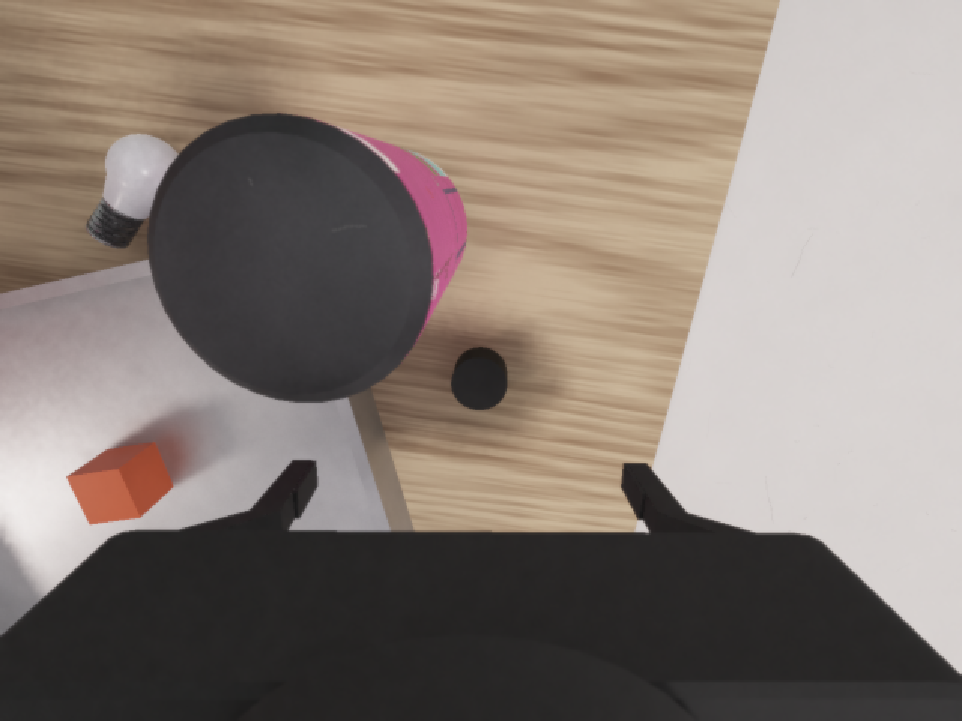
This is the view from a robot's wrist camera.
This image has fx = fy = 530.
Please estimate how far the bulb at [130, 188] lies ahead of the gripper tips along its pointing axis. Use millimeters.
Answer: 63 millimeters.
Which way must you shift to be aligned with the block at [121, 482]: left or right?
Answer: Left.
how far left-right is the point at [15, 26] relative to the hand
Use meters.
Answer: 0.184 meters left.
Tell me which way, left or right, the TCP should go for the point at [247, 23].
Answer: Left.
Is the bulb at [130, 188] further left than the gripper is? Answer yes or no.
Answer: Yes.
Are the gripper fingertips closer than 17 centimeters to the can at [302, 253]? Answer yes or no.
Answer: Yes.
